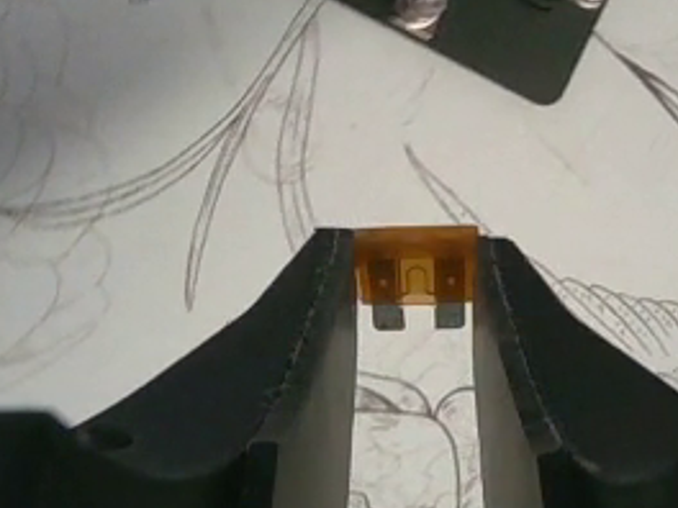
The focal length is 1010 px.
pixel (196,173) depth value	23.7 cm
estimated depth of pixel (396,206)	24.7 cm
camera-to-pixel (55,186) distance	23.3 cm
